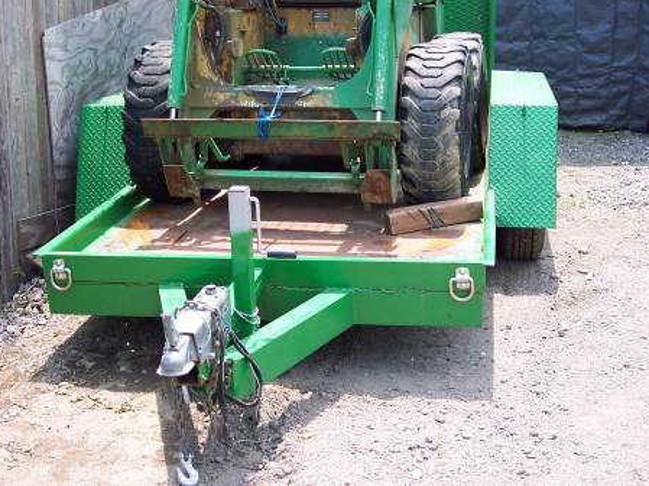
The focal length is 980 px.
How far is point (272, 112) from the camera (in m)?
5.14
